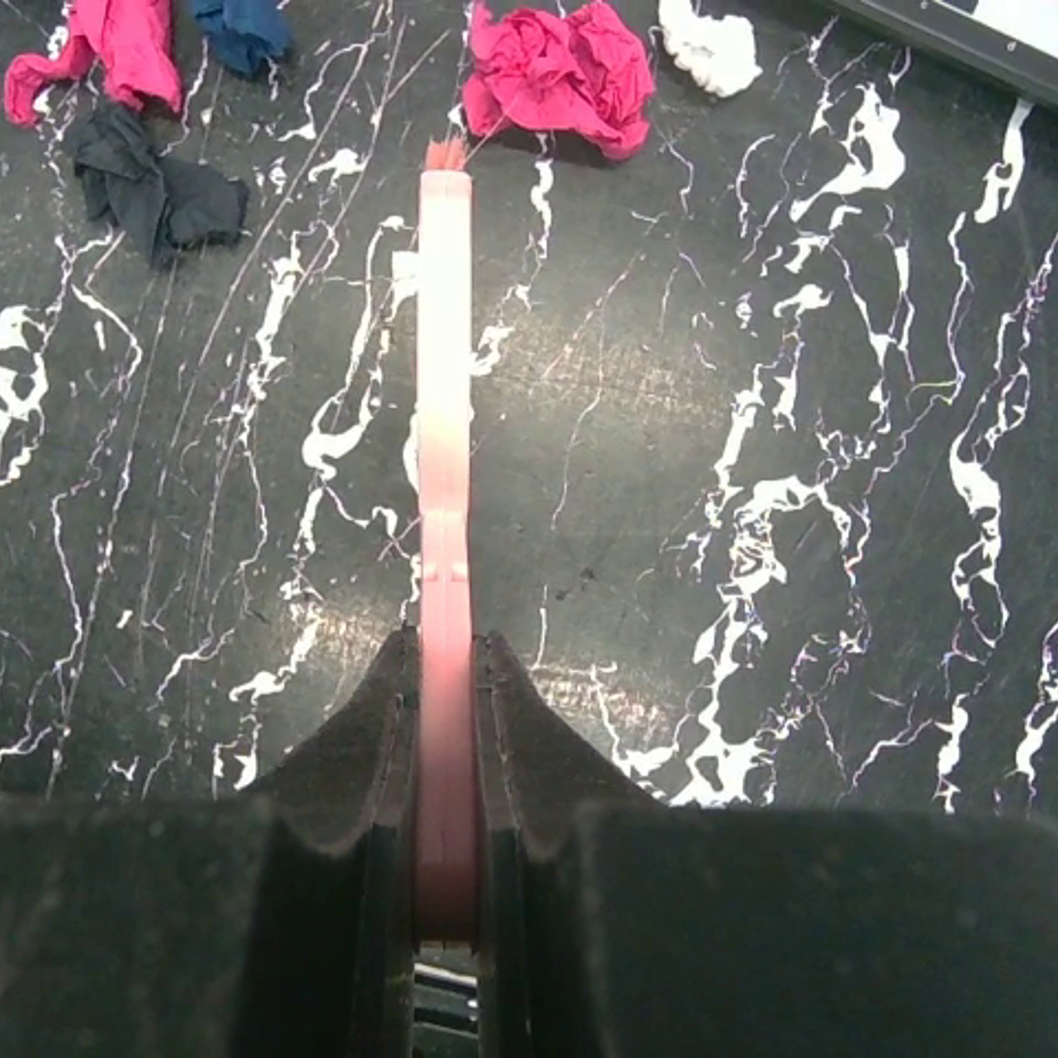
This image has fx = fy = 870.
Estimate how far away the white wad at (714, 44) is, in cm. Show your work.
Real span: about 3.1 cm
Endpoints: (669, 54), (753, 37)
Span in pixels = sqrt((753 - 669)^2 + (54 - 37)^2) = 86 px
Distance from the camera = focal length * real span / span in pixels = 870 * 3.1 / 86 = 31.4 cm
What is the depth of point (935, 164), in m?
0.336
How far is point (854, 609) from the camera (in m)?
0.355
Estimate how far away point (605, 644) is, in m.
0.356
